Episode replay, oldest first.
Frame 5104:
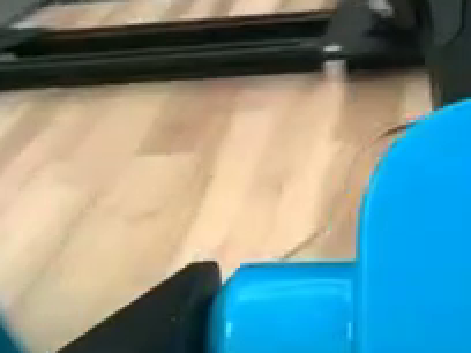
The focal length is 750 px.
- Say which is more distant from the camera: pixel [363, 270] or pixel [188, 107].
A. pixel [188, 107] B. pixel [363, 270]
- A
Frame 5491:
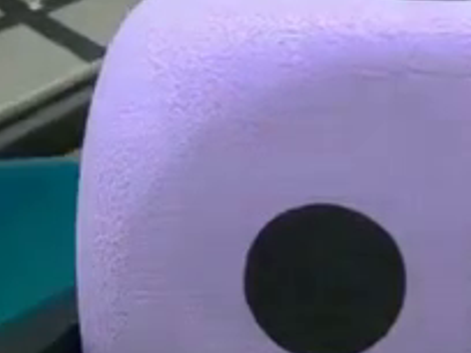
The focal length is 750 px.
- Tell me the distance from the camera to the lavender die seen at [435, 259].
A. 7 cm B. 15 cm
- A
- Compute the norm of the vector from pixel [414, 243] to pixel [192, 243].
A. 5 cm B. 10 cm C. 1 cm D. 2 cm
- D
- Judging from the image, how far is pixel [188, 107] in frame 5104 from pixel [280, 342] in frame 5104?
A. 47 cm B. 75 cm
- A
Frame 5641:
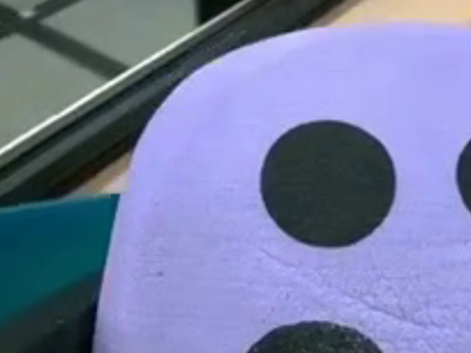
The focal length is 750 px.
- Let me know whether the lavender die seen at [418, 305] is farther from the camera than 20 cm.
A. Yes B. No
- B
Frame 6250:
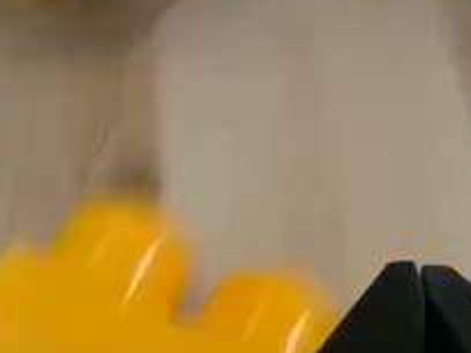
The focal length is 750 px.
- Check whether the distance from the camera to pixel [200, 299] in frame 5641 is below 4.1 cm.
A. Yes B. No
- B
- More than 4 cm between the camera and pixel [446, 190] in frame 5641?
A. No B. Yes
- B
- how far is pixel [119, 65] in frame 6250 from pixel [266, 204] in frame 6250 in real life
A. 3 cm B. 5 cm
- B
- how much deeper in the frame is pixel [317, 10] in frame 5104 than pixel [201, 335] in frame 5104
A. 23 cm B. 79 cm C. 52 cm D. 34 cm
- C
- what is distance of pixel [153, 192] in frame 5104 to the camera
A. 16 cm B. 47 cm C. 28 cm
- B
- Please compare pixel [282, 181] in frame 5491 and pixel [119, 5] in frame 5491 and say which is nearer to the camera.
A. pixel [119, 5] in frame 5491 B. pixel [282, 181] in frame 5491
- B
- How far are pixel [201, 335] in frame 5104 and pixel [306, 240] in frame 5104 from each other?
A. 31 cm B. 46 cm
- A
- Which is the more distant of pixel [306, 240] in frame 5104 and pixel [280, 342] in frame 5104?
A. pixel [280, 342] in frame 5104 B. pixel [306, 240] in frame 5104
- B
